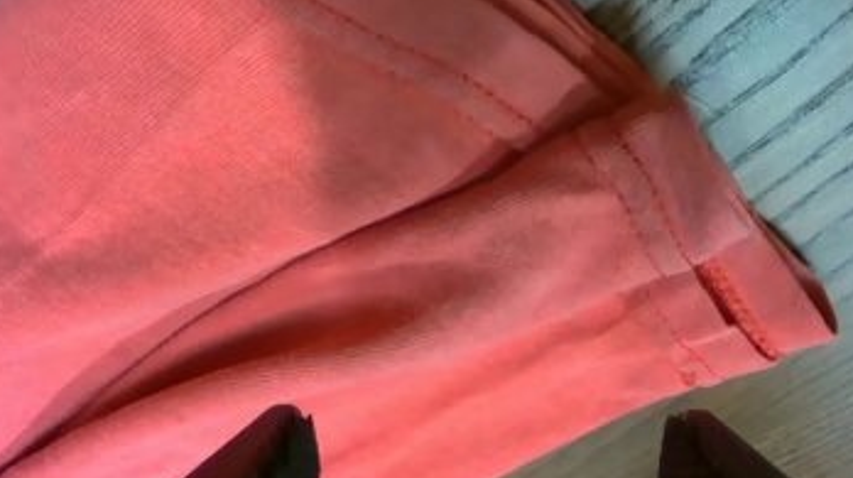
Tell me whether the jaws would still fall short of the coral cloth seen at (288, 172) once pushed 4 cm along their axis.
Yes.
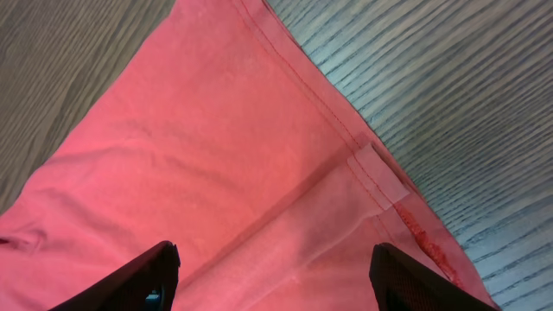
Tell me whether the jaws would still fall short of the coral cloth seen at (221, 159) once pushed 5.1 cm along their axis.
Yes.
